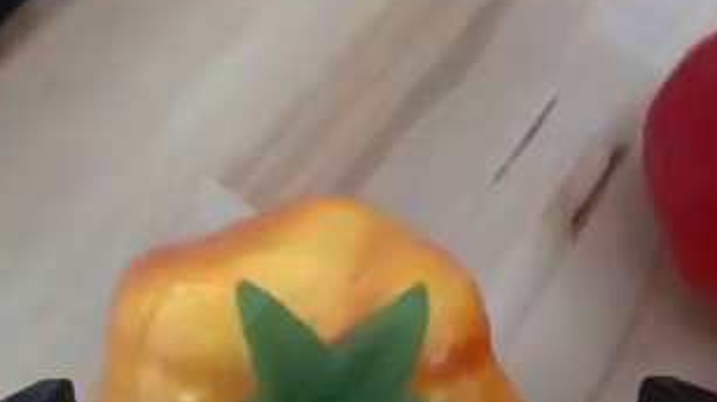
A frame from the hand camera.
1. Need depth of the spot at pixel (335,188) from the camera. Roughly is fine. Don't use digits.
One hundred eighty-four millimetres
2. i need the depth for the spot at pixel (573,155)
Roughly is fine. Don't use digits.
One hundred ninety-two millimetres
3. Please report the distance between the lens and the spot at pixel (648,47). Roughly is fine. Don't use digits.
Two hundred four millimetres
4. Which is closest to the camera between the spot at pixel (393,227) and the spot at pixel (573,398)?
The spot at pixel (393,227)
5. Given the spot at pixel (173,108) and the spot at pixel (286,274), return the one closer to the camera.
The spot at pixel (286,274)
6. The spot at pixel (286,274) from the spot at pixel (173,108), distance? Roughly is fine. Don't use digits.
Eighty-five millimetres
